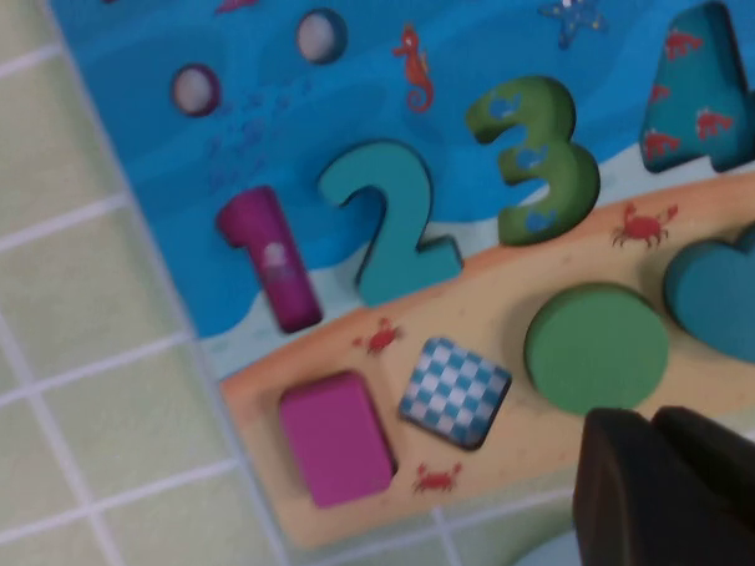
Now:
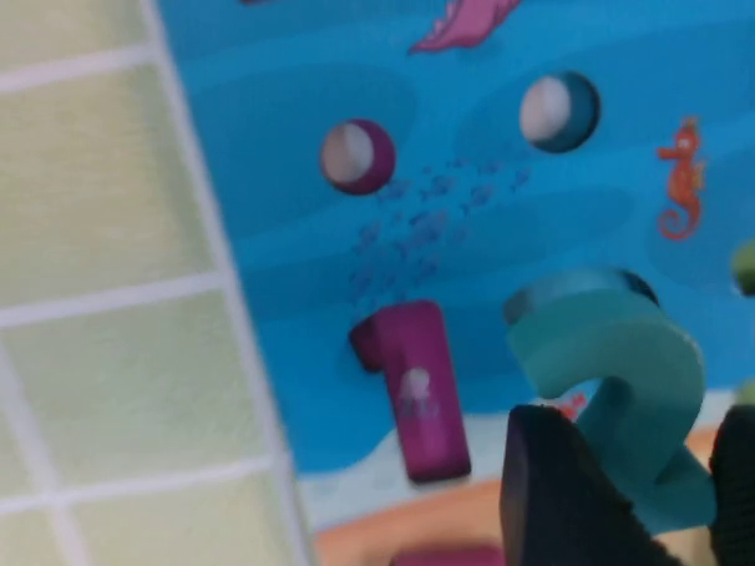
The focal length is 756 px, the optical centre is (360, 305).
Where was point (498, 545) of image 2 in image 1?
[354, 370]
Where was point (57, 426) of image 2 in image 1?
[30, 328]
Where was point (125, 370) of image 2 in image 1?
[71, 278]
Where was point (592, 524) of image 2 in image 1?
on the gripper
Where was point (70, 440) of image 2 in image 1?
[41, 337]
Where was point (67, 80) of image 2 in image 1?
[4, 72]
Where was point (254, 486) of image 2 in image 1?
[177, 357]
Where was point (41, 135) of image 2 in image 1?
out of view
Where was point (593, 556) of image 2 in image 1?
on the gripper
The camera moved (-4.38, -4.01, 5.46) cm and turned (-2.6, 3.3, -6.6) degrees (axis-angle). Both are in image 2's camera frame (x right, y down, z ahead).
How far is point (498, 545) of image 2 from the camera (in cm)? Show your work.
Match in image 1: (354, 370)
Lens distortion: small
Corrected for the turn = (354, 370) rotated by (2.6, -3.3, 6.6) degrees = (305, 332)
Shift in y = 332 - 545 = -213 px
Pixels from centre = 332 - 305 = 27 px
Depth = (focal length × move down - pixels from centre × move ahead) / shift = (756 × (-4.01) - 27 × 5.46) / (-213) = (-3031.56 - 147.42) / (-213) = -3178.98 / (-213) = 14.9 cm
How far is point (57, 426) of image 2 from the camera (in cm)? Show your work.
Match in image 1: (30, 328)
Lens distortion: small
Corrected for the turn = (30, 328) rotated by (2.6, -3.3, 6.6) degrees = (-22, 252)
Shift in y = 252 - 426 = -174 px
Pixels from centre = 252 - 305 = -53 px
Depth = (focal length × move down - pixels from centre × move ahead) / shift = (756 × (-4.01) - (-53) × 5.46) / (-174) = (-3031.56 - (-289.38)) / (-174) = -2742.18 / (-174) = 15.8 cm
